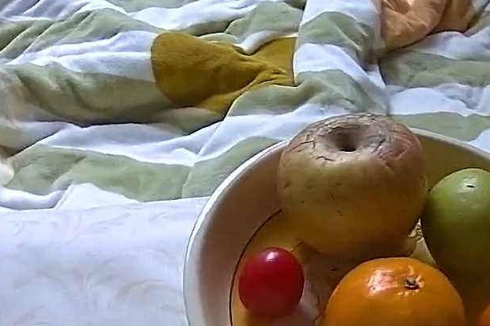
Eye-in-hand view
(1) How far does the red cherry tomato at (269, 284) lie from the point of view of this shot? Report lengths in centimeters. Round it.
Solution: Somewhere near 25 centimeters.
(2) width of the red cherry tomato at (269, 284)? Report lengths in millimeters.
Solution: Around 28 millimeters, I'd say.
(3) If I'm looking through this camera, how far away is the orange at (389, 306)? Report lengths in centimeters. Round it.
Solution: Looks like 21 centimeters.
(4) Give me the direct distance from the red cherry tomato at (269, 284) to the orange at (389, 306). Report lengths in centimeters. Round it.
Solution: About 5 centimeters, straight-line.
